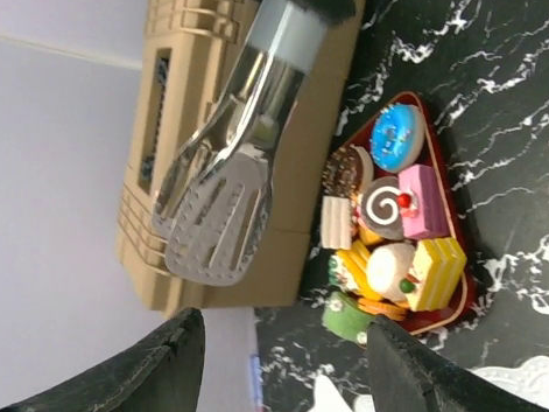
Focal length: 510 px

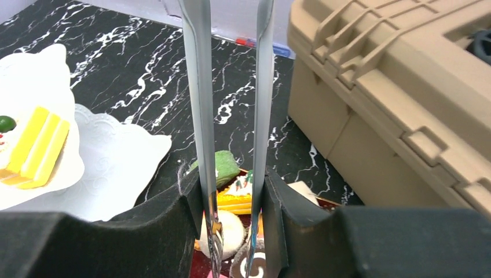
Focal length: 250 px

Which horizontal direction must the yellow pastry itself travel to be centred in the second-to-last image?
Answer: left
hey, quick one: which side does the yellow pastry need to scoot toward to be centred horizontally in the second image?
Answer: right
